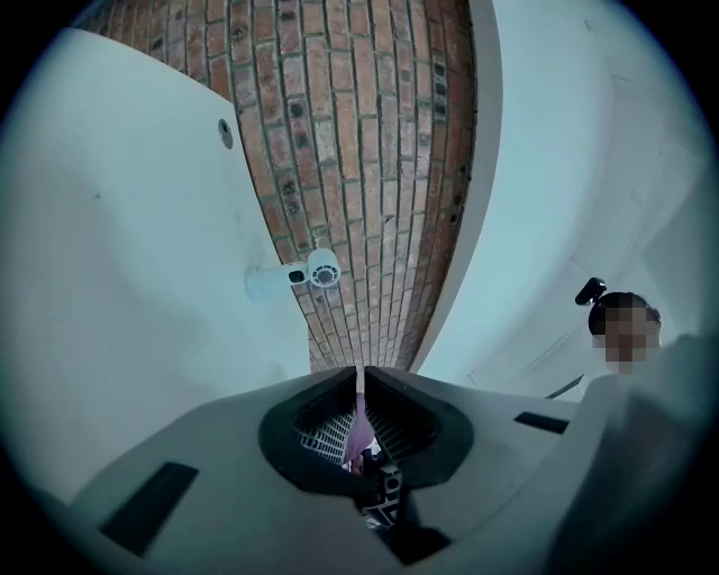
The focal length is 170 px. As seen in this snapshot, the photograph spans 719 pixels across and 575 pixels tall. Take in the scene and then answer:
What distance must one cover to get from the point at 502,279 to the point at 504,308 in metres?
0.445

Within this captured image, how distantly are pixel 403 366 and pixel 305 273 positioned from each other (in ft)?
5.059

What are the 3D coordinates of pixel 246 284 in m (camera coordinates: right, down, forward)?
(-0.204, -0.003, 0.280)

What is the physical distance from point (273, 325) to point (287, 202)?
33.2 cm

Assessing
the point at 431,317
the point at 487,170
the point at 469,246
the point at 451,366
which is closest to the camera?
the point at 487,170

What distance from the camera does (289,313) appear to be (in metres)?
0.524

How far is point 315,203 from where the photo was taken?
0.452 metres

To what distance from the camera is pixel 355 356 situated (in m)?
1.099

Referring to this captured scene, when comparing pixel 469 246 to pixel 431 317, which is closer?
pixel 469 246

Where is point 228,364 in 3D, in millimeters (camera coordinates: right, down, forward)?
(-169, 103, 180)

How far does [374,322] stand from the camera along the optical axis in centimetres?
89.9

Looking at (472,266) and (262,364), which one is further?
(472,266)

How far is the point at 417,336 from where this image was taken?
1162mm

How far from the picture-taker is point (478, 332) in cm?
111.5

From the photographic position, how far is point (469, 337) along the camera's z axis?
43.78 inches

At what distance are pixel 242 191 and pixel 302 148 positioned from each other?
0.613 ft

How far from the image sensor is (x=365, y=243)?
58.2 centimetres

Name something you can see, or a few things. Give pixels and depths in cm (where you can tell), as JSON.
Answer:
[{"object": "person", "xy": [620, 329]}, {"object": "fan", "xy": [309, 273], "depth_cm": 30.6}]
